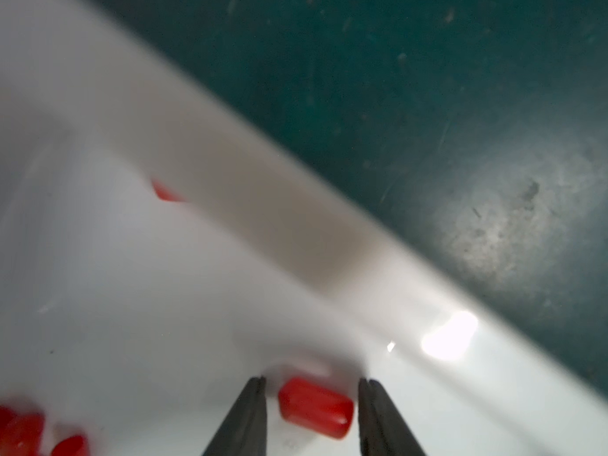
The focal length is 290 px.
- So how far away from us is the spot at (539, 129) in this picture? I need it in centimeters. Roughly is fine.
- Roughly 7 cm from the viewpoint.
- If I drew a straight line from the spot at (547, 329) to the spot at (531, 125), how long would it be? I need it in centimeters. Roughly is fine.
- About 6 cm apart.
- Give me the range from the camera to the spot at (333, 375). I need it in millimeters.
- 94 mm from the camera.
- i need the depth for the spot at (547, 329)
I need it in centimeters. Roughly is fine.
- The camera is 9 cm from the spot at (547, 329).
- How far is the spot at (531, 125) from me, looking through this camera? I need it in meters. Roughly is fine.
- Its depth is about 0.07 m.
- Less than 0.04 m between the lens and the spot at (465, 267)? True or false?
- False.
